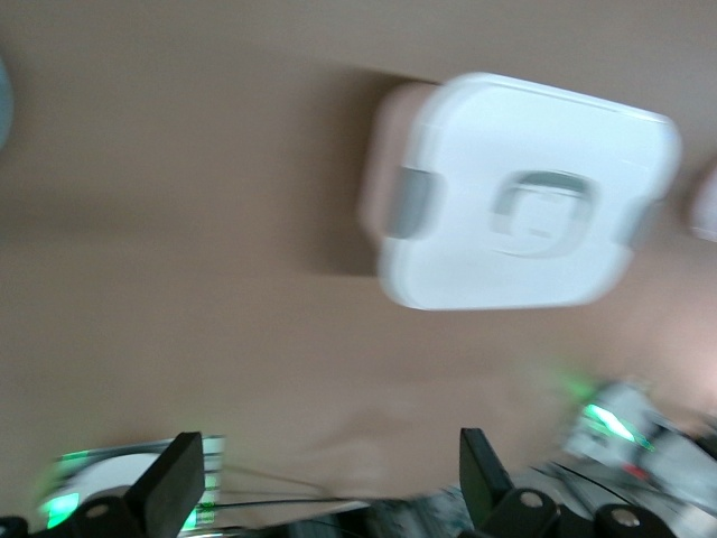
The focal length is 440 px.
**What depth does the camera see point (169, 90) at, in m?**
0.417 m.

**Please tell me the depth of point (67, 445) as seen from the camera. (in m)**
0.566 m.

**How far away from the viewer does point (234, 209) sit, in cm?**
49.7 cm.

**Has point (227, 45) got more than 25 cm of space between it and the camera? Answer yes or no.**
Yes.

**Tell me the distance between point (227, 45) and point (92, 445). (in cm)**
53.5 cm.

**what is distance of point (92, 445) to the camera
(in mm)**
581 mm.

